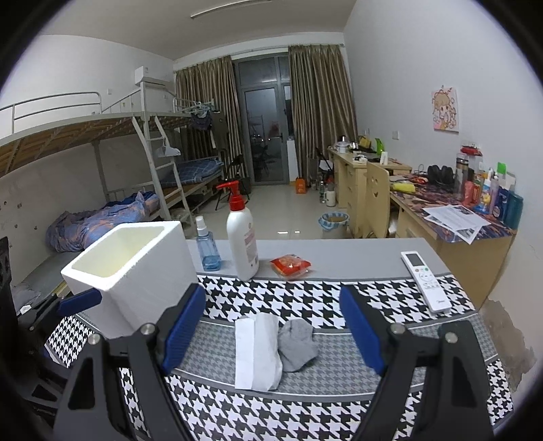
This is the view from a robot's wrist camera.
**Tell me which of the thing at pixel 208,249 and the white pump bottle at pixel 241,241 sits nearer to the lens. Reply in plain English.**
The nearer one is the white pump bottle.

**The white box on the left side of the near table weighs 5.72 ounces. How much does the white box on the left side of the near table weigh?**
The white box weighs 5.72 ounces.

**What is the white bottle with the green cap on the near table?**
The white bottle on the near table has a red top, not a green cap.

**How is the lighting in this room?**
Bright and fairly even

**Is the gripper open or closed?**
The gripper is open, with its two fingers spread apart.

